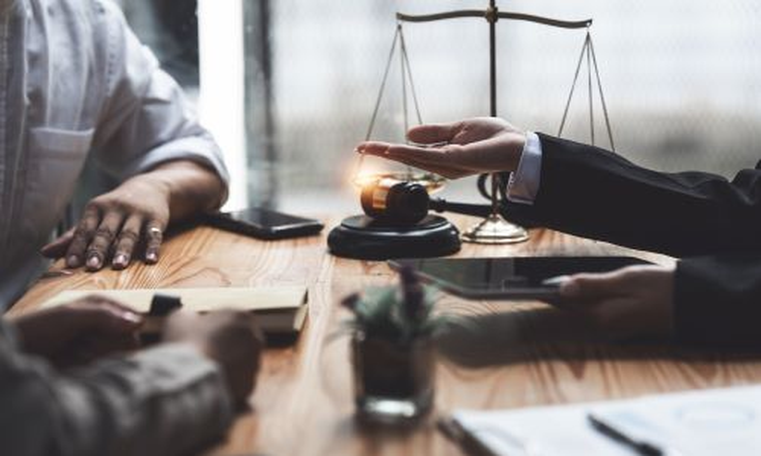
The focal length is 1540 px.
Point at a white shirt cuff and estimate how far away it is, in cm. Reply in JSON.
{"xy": [527, 172], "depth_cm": 149.4}
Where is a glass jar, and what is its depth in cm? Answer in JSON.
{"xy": [393, 377], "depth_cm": 108.1}
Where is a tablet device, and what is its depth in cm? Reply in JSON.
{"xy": [507, 272], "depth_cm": 137.2}
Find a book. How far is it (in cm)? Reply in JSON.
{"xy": [218, 298], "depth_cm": 131.5}
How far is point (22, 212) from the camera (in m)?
1.822
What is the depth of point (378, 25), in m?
2.161
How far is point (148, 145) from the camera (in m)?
1.894
